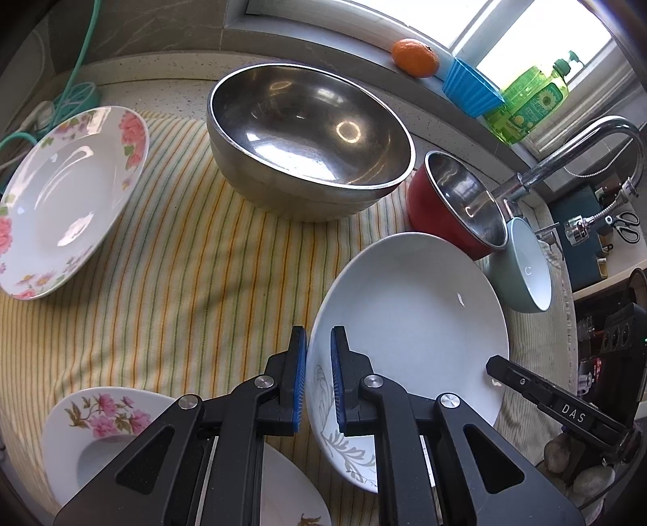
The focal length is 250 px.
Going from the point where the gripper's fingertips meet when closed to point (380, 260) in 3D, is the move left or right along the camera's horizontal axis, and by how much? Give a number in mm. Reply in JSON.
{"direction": "right", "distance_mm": 39}

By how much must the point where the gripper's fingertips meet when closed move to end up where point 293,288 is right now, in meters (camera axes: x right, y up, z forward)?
(-0.017, 0.022, 0.033)

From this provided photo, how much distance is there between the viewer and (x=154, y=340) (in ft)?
0.405

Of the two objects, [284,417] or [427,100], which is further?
[427,100]

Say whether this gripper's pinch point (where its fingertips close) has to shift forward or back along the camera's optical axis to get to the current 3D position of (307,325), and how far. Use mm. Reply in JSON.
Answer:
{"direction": "forward", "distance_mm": 30}

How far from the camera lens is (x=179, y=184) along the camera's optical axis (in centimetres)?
16.1

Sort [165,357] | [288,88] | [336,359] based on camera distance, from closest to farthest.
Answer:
[336,359]
[165,357]
[288,88]

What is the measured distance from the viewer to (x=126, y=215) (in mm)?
139

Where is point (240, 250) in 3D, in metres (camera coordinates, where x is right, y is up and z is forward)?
(-0.052, 0.012, 0.159)

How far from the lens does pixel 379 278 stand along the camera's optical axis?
162 millimetres

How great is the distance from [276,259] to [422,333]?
0.396 feet

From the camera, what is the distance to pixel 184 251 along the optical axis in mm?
147

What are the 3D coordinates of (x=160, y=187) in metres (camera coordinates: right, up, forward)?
(-0.121, 0.062, 0.154)

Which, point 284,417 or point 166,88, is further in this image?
point 166,88

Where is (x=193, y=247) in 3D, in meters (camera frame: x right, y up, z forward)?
(-0.083, 0.014, 0.150)

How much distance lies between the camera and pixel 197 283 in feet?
0.469

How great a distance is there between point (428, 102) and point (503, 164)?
0.227 meters

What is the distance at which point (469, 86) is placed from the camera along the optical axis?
0.252m

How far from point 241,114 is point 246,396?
17.6 centimetres

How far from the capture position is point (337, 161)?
0.597ft

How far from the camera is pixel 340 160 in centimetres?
18.1

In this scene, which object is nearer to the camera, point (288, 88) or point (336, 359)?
point (336, 359)

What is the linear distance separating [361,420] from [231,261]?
12.4 cm

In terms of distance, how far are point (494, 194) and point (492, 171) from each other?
169mm

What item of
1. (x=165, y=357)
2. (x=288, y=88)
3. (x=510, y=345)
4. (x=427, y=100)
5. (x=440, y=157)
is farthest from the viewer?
(x=427, y=100)

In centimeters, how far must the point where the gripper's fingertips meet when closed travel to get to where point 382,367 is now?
5.8

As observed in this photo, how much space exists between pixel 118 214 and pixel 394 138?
19.6cm
